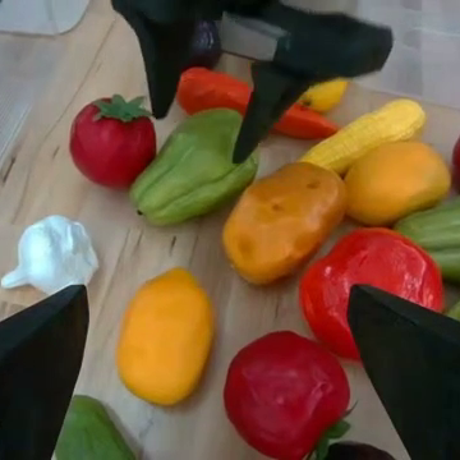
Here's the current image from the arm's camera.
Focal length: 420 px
If the frame stays fixed, which way must the picture move to put the red fruit near [113, 142] in the centre, right or left?
Right
Assuming x increases rightward, does the white garlic have a smaller x-coordinate than the image's centre pixel?
Yes
To line up the gripper with the white garlic, which way, right or left, should the white garlic be moved in the camera's view?
Right
Approaching the red pepper near [211, 90] to sweep it apart from the red fruit near [113, 142]: come at it from the left or right, in camera terms?
Left
Considering only the red pepper near [211, 90] and the red tomato near [285, 383], is the red tomato near [285, 383] in the foreground or the background?
The foreground
